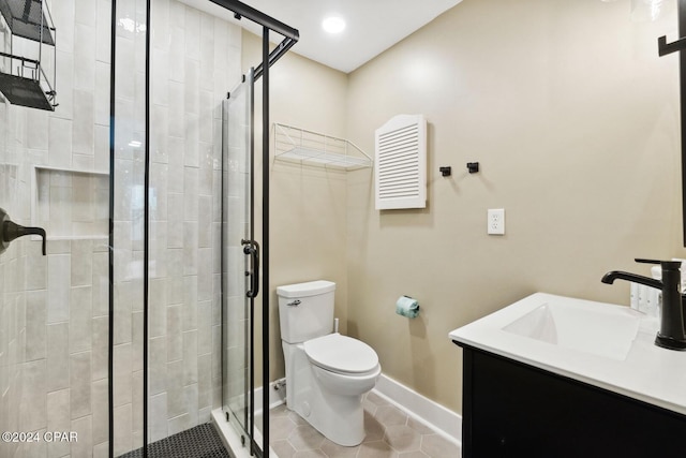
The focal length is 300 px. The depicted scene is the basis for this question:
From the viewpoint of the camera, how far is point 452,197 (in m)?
1.75

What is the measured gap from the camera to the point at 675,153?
107 cm

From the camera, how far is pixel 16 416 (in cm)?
114

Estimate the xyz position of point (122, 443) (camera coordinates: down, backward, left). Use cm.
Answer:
(100, -139, 102)

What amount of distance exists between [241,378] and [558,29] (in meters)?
2.31

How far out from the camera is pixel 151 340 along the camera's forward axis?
5.07ft

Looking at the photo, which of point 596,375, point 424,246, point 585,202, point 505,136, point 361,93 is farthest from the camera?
point 361,93

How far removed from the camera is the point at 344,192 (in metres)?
2.45

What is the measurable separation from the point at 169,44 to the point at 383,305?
2.04 m

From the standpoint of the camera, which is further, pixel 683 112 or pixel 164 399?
pixel 164 399

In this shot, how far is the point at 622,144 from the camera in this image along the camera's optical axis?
1.19 meters

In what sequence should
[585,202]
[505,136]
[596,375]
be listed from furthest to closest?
[505,136]
[585,202]
[596,375]

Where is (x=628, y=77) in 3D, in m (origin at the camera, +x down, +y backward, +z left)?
(-0.59, -1.17, -1.12)

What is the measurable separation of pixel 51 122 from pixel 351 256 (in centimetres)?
188

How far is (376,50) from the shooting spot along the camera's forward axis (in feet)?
7.05

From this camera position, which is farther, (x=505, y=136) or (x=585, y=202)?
(x=505, y=136)

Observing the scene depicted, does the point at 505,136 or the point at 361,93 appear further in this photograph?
the point at 361,93

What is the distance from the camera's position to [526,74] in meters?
1.46

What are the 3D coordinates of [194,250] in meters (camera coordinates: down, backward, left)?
(0.12, -1.68, 0.83)

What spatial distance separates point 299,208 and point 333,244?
1.36 ft

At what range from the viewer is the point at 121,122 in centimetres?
120

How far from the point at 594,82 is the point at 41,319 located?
8.40 feet

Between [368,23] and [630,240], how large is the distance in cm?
177
